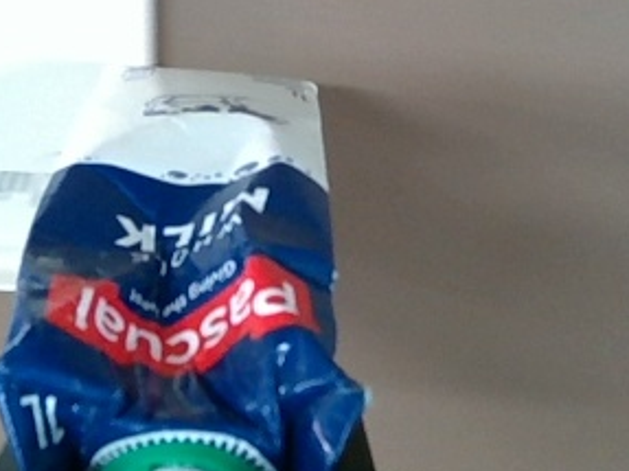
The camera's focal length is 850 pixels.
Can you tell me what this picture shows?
A crumpled blue and white Pascual whole milk carton with a green cap, seen upside down against a plain brownish-grey surface with a white object at the left edge.

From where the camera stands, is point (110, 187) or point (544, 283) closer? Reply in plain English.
Point (110, 187) is nearer.

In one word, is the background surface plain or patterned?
Plain

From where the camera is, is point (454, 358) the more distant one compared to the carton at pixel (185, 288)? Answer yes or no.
Yes.

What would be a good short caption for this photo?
Upside-down carton of Pascual milk

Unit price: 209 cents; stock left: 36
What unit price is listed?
209 cents

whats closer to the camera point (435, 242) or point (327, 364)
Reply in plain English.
point (327, 364)

